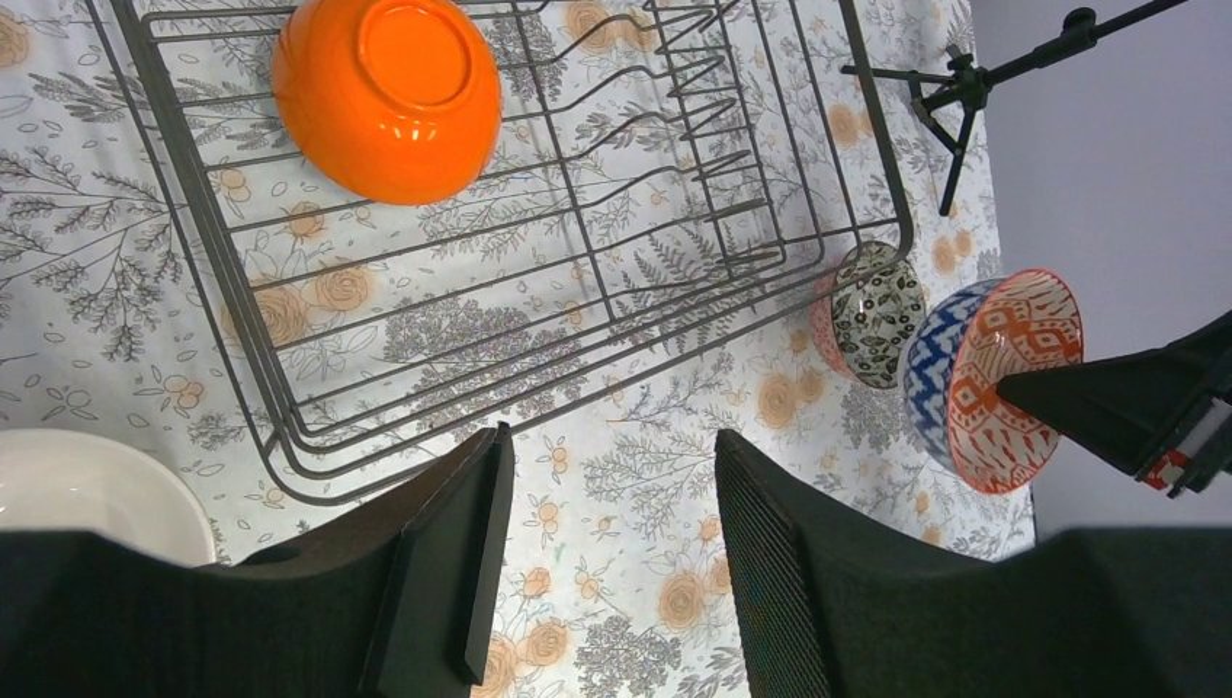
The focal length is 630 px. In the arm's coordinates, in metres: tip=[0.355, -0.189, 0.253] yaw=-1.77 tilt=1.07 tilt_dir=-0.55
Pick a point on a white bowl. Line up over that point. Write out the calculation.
White bowl: at (83, 483)
Spot straight below the gripper: (391, 423)
Error right in the picture ≈ -0.133 m
Error up in the picture ≈ -0.027 m
Picture right, in the arm's axes = (cos(yaw), sin(yaw)) = (cos(-1.77), sin(-1.77)) = (-0.198, -0.980)
Picture up, in the arm's axes = (-sin(yaw), cos(yaw)) = (0.980, -0.198)
Move = error right · picture right + error up · picture up = -0.133 · (-0.198, -0.980) + (-0.027) · (0.980, -0.198) = (0.000, 0.136) m
New position = tip + move = (0.355, -0.189) + (0.000, 0.136) = (0.355, -0.053) m
Distance to move = √(0.000² + 0.136²) = 0.136 m
Lined up before moving (within 0.02 m)? 0.136 ≥ 0.02, so no
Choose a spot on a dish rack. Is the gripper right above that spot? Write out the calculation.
Dish rack: at (664, 210)
Spot straight below the gripper: (391, 423)
Error right in the picture ≈ 0.186 m
Error up in the picture ≈ 0.155 m
Picture right, in the arm's axes = (cos(yaw), sin(yaw)) = (cos(-1.77), sin(-1.77)) = (-0.198, -0.980)
Picture up, in the arm's axes = (-sin(yaw), cos(yaw)) = (0.980, -0.198)
Move = error right · picture right + error up · picture up = 0.186 · (-0.198, -0.980) + 0.155 · (0.980, -0.198) = (0.115, -0.213) m
New position = tip + move = (0.355, -0.189) + (0.115, -0.213) = (0.470, -0.402) m
Distance to move = √(0.115² + (-0.213)²) = 0.242 m
Lined up (within 0.02 m)? 0.242 ≥ 0.02, so no
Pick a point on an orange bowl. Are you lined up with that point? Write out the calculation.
Orange bowl: at (387, 83)
Spot straight below the gripper: (391, 423)
Error right in the picture ≈ -0.025 m
Error up in the picture ≈ 0.156 m
Picture right, in the arm's axes = (cos(yaw), sin(yaw)) = (cos(-1.77), sin(-1.77)) = (-0.198, -0.980)
Picture up, in the arm's axes = (-sin(yaw), cos(yaw)) = (0.980, -0.198)
Move = error right · picture right + error up · picture up = -0.025 · (-0.198, -0.980) + 0.156 · (0.980, -0.198) = (0.158, -0.006) m
New position = tip + move = (0.355, -0.189) + (0.158, -0.006) = (0.513, -0.195) m
Distance to move = √(0.158² + (-0.006)²) = 0.158 m
Lined up (within 0.02 m)? 0.158 ≥ 0.02, so no
